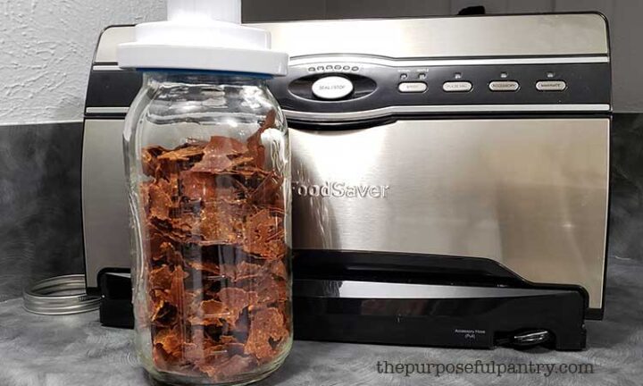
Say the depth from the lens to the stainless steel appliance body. approx. 76.6 centimeters
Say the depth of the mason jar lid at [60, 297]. approx. 86.7 centimeters
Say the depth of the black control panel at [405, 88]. approx. 76.8 centimeters
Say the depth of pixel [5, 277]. approx. 88.4 centimeters
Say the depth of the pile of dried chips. approx. 70.3 centimeters
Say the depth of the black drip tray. approx. 76.8 centimeters
